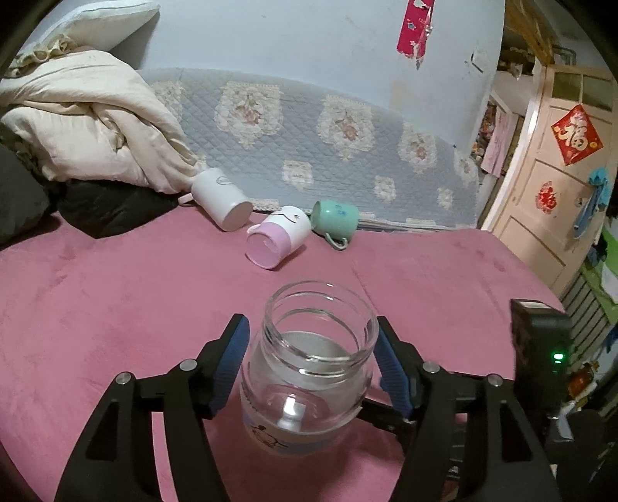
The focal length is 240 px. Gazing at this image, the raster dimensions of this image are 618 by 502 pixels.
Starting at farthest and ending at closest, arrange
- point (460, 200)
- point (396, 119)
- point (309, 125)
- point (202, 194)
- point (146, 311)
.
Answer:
point (460, 200) > point (396, 119) > point (309, 125) > point (202, 194) > point (146, 311)

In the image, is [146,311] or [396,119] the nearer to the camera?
[146,311]

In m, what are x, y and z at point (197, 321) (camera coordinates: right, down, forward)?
(-0.121, 0.069, 0.234)

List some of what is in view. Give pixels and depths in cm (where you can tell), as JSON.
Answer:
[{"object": "cupboard", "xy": [541, 209]}, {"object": "quilted grey cover", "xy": [309, 135], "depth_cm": 61.3}, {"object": "clear glass jar", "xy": [309, 371]}]

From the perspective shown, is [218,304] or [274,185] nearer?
[218,304]

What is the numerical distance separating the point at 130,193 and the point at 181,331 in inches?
11.36

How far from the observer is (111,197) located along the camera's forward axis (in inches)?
11.31

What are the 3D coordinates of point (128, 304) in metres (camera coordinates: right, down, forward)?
(-0.206, 0.054, 0.211)

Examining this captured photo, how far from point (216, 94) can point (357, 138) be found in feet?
1.44

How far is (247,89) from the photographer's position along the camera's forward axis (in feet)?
1.71

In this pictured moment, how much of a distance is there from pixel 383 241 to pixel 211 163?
508mm

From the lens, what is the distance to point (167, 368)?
0.17 metres

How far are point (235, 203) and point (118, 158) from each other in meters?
0.23

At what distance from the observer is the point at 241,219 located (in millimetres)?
426

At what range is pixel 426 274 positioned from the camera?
1.564ft

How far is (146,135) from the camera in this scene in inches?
12.32

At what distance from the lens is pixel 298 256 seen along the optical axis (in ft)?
1.41

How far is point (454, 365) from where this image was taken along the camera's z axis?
0.27 meters
